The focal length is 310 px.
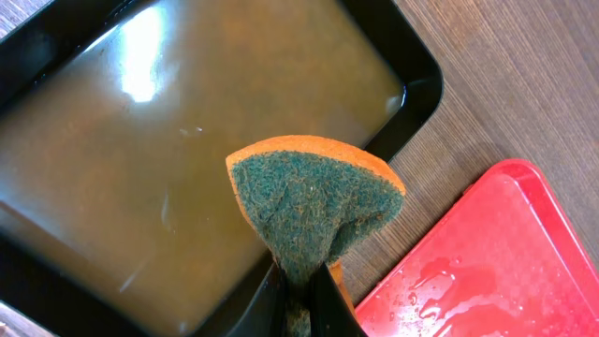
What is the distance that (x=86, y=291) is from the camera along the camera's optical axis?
18.6 cm

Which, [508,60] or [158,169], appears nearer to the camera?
[158,169]

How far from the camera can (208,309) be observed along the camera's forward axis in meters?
0.209

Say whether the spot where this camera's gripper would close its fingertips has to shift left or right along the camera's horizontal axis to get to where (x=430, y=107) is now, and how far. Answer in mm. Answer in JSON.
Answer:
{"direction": "right", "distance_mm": 91}

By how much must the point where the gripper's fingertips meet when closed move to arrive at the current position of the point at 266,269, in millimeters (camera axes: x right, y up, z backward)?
(-23, -36, -118)

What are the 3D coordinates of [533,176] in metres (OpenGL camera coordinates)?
(0.214, -0.007, -0.276)

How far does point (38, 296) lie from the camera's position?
161 mm

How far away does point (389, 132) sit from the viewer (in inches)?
8.87

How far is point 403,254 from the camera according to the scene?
10.26 inches

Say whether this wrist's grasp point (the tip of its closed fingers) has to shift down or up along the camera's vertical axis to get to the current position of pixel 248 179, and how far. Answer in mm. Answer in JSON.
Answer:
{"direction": "up", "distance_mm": 31}

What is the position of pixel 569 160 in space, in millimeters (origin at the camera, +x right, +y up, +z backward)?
(280, 9, -312)

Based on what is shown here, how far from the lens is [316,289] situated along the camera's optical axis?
0.237 feet

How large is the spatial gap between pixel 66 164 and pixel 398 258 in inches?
9.83

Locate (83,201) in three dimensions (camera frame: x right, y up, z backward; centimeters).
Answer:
(-13.2, -2.0, -18.3)

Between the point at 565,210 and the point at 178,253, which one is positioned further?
the point at 565,210

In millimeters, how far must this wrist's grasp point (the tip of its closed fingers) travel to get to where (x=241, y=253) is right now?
128

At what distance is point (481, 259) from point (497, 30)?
0.693 ft

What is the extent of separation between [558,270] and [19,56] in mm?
469

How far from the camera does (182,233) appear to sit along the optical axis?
0.201 meters

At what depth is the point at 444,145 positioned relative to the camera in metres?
0.264

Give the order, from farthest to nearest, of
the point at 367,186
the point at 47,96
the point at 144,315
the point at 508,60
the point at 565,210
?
the point at 565,210 > the point at 508,60 > the point at 144,315 > the point at 47,96 > the point at 367,186

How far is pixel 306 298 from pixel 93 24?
0.621 feet

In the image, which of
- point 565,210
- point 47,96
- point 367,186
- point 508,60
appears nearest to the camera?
point 367,186

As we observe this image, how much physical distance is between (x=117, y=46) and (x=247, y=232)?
14.3 centimetres

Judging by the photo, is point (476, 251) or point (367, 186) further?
point (476, 251)

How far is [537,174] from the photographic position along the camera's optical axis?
27.5 centimetres

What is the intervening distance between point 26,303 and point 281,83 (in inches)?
7.43
